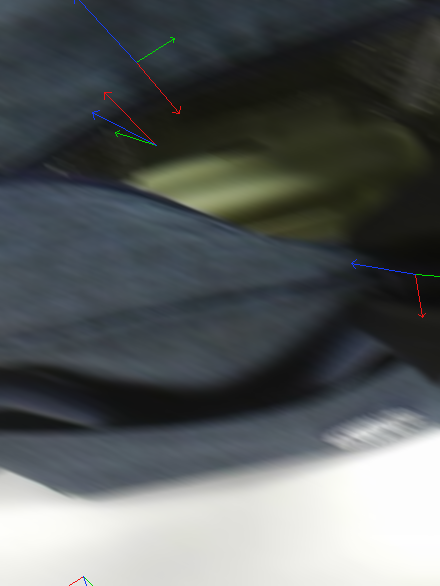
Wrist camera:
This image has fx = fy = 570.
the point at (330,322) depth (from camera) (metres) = 0.115
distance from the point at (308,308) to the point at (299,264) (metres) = 0.009
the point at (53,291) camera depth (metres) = 0.113
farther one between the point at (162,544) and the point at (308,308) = point at (162,544)
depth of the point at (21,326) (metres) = 0.114
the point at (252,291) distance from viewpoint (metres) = 0.107
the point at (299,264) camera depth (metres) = 0.107
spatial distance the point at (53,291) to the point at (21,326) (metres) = 0.009
